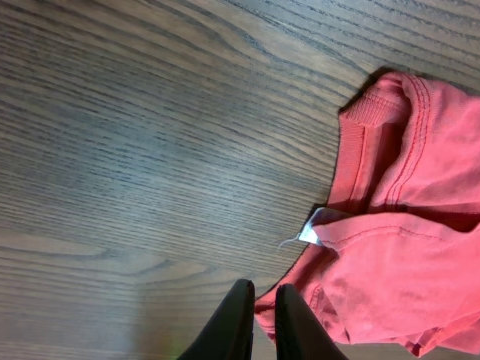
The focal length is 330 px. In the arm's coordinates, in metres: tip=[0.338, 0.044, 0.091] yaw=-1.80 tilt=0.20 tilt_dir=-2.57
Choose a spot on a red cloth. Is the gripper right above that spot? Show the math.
Red cloth: at (436, 270)
Going straight down, the gripper lands at: (240, 141)
Error right in the picture ~ 0.144 m
Error up in the picture ~ -0.111 m
Picture right, in the arm's axes = (cos(yaw), sin(yaw)) = (cos(-1.80), sin(-1.80)) = (-0.227, -0.974)
Picture up, in the arm's axes = (-sin(yaw), cos(yaw)) = (0.974, -0.227)
Move = error right * picture right + error up * picture up = 0.144 * (-0.227, -0.974) + (-0.111) * (0.974, -0.227) = (-0.141, -0.115) m
Target = tip + move = (0.338, 0.044) + (-0.141, -0.115) = (0.197, -0.071) m
Distance to move = sqrt((-0.141)**2 + (-0.115)**2) = 0.182 m
Lined up (within 0.02 m)? 0.182 >= 0.02, so no
